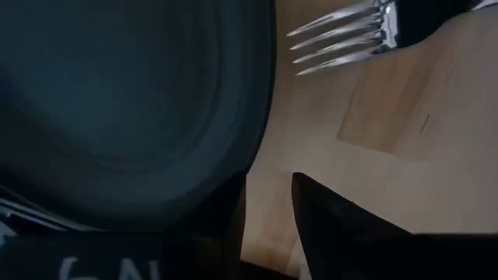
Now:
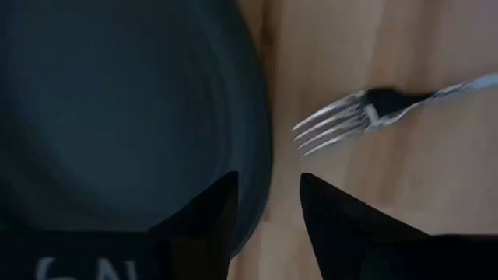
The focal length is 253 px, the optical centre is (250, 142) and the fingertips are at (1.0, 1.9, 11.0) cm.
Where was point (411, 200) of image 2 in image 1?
[417, 147]
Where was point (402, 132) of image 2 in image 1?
[425, 58]
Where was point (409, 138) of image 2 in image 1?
[432, 67]
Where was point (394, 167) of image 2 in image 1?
[406, 104]
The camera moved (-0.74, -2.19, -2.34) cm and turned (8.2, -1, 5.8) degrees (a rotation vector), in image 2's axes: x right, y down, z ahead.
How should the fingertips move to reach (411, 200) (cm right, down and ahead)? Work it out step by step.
In image 1: (417, 147)
Lens distortion: small
With the camera's turn undone = (417, 147) rotated by (-8.2, 1, -5.8) degrees = (426, 166)
Parallax in y = 166 − 200 = -34 px
Pixels from centre = 166 − 142 = 24 px
Depth = (focal length × move down − pixels from centre × move ahead) / parallax = (253 × (-2.19) − 24 × (-2.34)) / (-34) = (-554.07 − (-56.16)) / (-34) = -497.91 / (-34) = 14.6 cm
Right of the camera = (x − centre x) × depth / focal length = (411 − 250) × 14.6 / 253 = 9.3 cm
Down from the camera = (y − centre y) × depth / focal length = (200 − 142) × 14.6 / 253 = 3.3 cm
From the fingertips = (right, down, depth) − fingertips = (9.3, 3.3, 14.6) − (1.0, 1.9, 11.0) = (8.3, 1.4, 3.6) cm
Between the fingers? no
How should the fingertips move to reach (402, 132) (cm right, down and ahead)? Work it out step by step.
In image 1: (425, 58)
Lens distortion: small
With the camera's turn undone = (425, 58) rotated by (-8.2, 1, -5.8) degrees = (417, 79)
Parallax in y = 79 − 132 = -53 px
Pixels from centre = 79 − 142 = -63 px
Depth = (focal length × move down − pixels from centre × move ahead) / parallax = (253 × (-2.19) − (-63) × (-2.34)) / (-53) = (-554.07 − 147.42) / (-53) = -701.49 / (-53) = 13.2 cm
Right of the camera = (x − centre x) × depth / focal length = (402 − 250) × 13.2 / 253 = 7.9 cm
Down from the camera = (y − centre y) × depth / focal length = (132 − 142) × 13.2 / 253 = -0.5 cm
From the fingertips = (right, down, depth) − fingertips = (7.9, -0.5, 13.2) − (1.0, 1.9, 11.0) = (6.9, -2.4, 2.2) cm
Between the fingers? no
